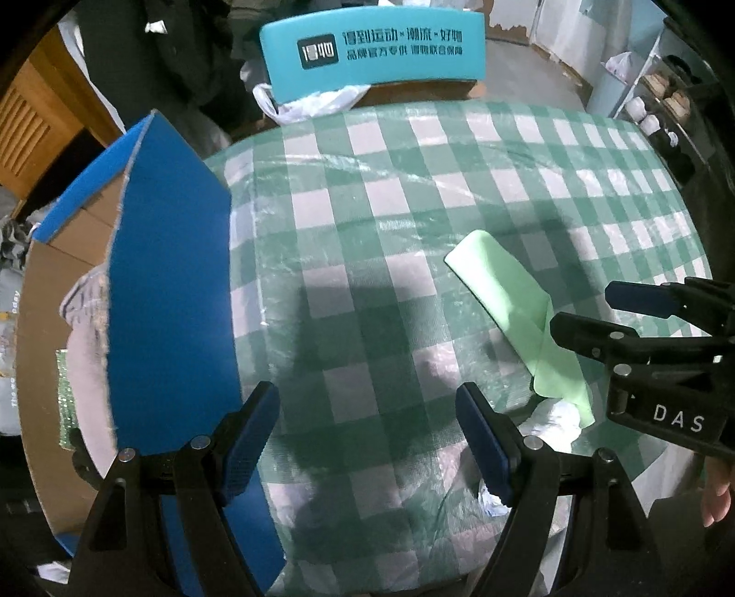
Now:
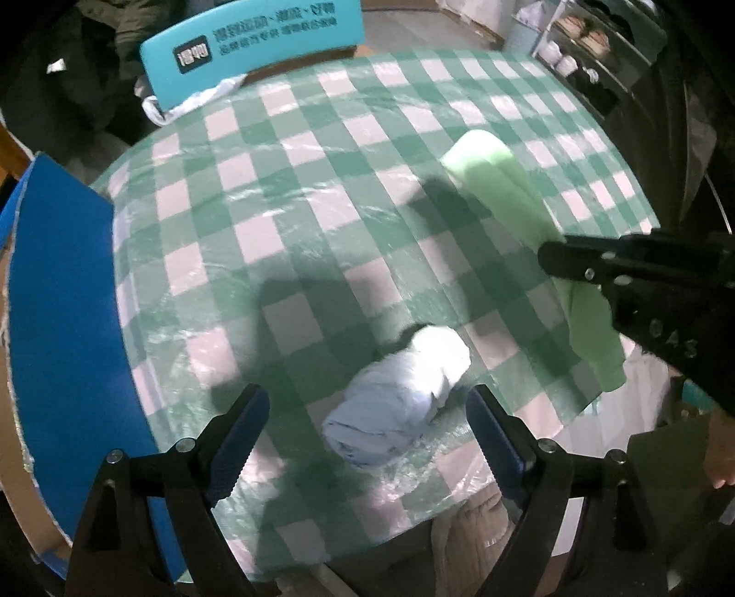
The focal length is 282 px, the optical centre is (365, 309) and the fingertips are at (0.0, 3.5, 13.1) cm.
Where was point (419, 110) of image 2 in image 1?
[553, 175]
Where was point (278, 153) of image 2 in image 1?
[430, 189]
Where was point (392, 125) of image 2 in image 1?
[531, 185]
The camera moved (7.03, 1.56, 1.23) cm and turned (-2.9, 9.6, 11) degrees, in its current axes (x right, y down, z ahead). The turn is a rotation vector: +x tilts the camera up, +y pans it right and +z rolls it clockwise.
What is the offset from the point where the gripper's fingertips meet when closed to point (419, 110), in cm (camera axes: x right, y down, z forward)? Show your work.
Match in image 1: (553, 175)
Lens distortion: too large to triangulate
Depth ≈ 22.4 cm
Right of the camera ≈ 5.3 cm
Down from the camera ≈ -19.6 cm
Offset = (right, down, depth) - fingertips = (5.3, -19.6, 22.4) - (0.0, 3.5, 13.1) = (5.3, -23.1, 9.3) cm
Between the fingers? no
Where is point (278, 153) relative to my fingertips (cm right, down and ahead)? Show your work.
Match in image 1: (430, 189)
Lens distortion: too large to triangulate
Depth ≈ 20.3 cm
Right of the camera ≈ -7.3 cm
Down from the camera ≈ -13.1 cm
Offset = (right, down, depth) - fingertips = (-7.3, -13.1, 20.3) - (0.0, 3.5, 13.1) = (-7.3, -16.6, 7.2) cm
Between the fingers? no
